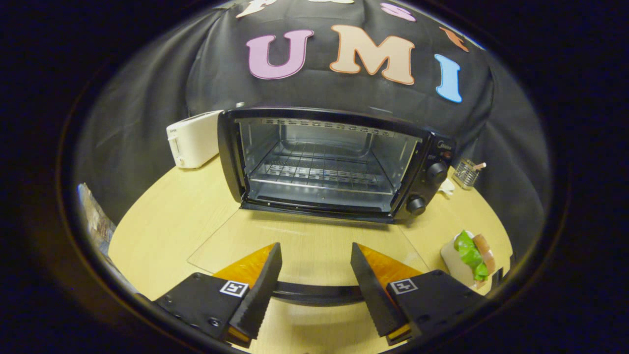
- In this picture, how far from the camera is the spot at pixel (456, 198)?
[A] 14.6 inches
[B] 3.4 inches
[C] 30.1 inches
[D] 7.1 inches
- [A] 14.6 inches
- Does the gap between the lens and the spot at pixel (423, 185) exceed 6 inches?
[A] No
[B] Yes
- [B] Yes
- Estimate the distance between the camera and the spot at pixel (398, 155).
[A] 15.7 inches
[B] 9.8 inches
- [B] 9.8 inches
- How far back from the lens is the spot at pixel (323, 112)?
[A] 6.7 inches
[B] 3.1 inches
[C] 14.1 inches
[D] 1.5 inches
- [A] 6.7 inches
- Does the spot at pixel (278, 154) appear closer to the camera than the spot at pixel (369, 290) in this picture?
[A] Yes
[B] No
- [B] No
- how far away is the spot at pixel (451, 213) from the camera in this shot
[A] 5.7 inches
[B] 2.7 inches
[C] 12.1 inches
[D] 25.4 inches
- [C] 12.1 inches
